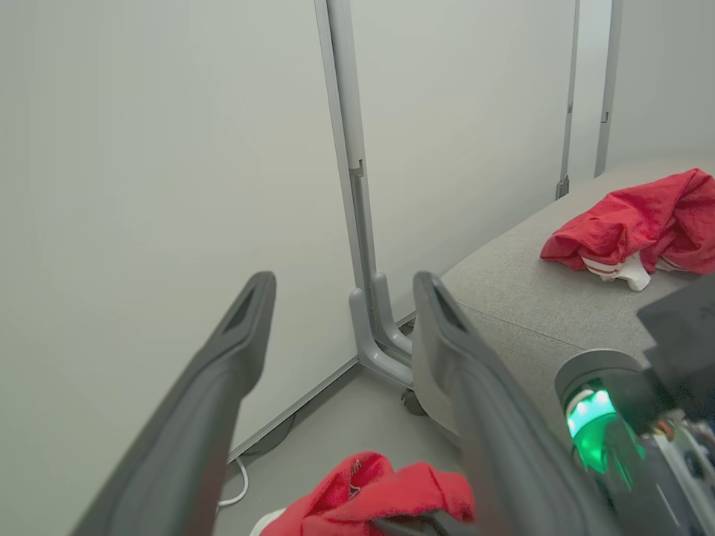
Find the distance between the spot at pixel <118, 184> and the camera. I need it in millimeters. Number only.
Answer: 444
Measure how far the spot at pixel <118, 184> and the light grey seat @ <528, 297> are from each other. I need it in millimeters. Number only.
Answer: 542
what is distance of the spot at pixel <581, 133> to the camera
I need it in millimeters. Number only.
Answer: 1388
Depth of the light grey seat @ <528, 297> from the viewer? I need it in millimeters. Number only.
Answer: 480
What's the camera depth reading for the spot at pixel <677, 126>? I need it in millimeters. Number only.
Answer: 1135
What's the range from the camera to the spot at pixel <380, 68>? I need it in millimeters. Number only.
Answer: 693
The spot at pixel <461, 254> — depth? I need it in millimeters. Number only.
Answer: 1073
please estimate depth for the spot at pixel <70, 490>
I need it in millimeters. Number only.
Answer: 481
